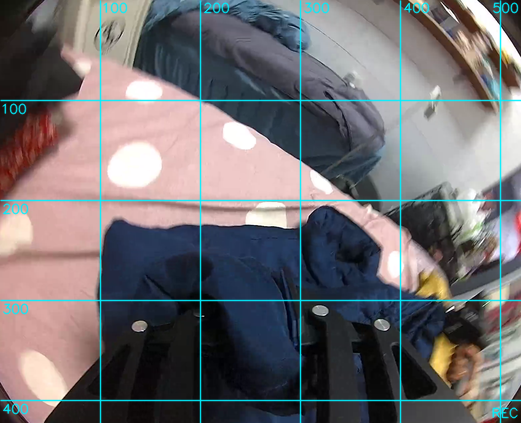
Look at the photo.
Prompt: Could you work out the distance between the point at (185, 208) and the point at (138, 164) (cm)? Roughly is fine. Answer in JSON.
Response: {"result_cm": 9}

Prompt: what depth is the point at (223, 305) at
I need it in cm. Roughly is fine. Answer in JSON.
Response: {"result_cm": 7}

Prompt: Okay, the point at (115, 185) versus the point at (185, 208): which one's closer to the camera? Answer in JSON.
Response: {"result": "point at (115, 185)"}

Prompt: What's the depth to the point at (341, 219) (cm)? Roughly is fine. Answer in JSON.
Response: {"result_cm": 32}

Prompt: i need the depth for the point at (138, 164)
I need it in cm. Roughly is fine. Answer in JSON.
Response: {"result_cm": 22}

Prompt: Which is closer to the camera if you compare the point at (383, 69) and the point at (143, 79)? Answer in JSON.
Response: {"result": "point at (143, 79)"}

